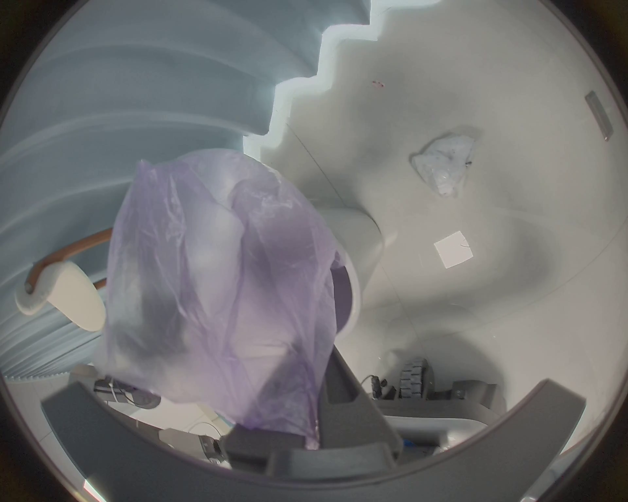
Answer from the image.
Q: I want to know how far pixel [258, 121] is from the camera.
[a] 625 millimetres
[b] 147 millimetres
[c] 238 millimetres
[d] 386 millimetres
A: [d]
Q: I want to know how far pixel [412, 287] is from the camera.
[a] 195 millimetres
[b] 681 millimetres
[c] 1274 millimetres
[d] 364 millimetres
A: [d]
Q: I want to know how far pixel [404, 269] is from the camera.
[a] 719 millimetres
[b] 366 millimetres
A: [b]
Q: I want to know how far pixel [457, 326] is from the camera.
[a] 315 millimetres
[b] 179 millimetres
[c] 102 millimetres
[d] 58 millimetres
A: [a]
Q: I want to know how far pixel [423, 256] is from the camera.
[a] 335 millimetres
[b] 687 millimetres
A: [a]
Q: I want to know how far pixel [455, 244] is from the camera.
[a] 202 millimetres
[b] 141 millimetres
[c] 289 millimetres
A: [c]
